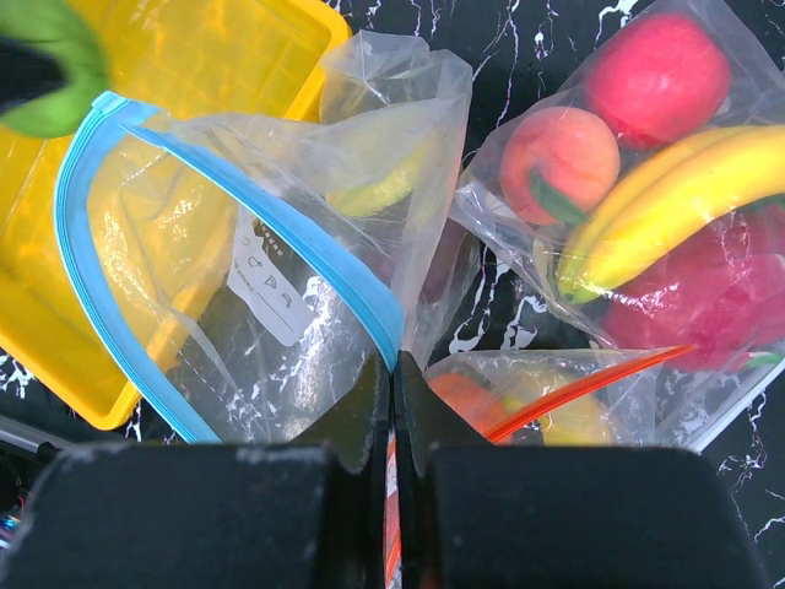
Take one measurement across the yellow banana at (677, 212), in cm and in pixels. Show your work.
Physical size ≈ 3.5 cm
Edges: (659, 179), (690, 234)
Size in the image = √((690 - 659)² + (234 - 179)²) = 63 px
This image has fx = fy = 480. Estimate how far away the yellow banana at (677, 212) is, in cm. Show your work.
Depth = focal length · physical size / size in the image = 480 · 3.5 / 63 = 26.7 cm
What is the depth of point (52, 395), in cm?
47.7
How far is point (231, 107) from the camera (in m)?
0.404
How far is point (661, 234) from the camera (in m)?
0.256
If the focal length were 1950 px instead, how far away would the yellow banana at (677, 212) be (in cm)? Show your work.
Depth = focal length · physical size / size in the image = 1950 · 3.5 / 63 = 108.3 cm
